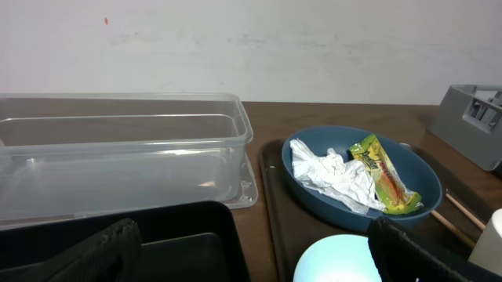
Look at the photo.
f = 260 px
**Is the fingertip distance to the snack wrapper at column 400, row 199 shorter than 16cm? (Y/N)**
N

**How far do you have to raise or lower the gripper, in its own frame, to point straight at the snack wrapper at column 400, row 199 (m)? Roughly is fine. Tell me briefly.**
Shift 0.14m down.

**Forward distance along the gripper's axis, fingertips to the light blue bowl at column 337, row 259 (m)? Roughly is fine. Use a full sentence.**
In the pointing direction, the distance still to close between the jaws and the light blue bowl at column 337, row 259 is 0.10m.

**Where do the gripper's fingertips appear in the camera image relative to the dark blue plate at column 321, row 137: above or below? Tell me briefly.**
The gripper's fingertips appear below the dark blue plate at column 321, row 137 in the camera image.

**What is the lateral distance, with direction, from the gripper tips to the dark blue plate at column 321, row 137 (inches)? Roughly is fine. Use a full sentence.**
To line the gripper up with the dark blue plate at column 321, row 137, it needs to move 4in right.

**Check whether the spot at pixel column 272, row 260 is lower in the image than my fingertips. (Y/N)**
Y.

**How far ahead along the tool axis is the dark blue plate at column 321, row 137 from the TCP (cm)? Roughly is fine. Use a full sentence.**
The along-axis distance from the fingertips to the dark blue plate at column 321, row 137 works out to 31cm.

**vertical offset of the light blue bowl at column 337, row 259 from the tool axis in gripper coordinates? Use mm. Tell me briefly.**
Shift 137mm down.

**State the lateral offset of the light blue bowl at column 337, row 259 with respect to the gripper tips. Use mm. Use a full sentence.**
Compared with the fingertips, the light blue bowl at column 337, row 259 sits off to the side by 82mm right.

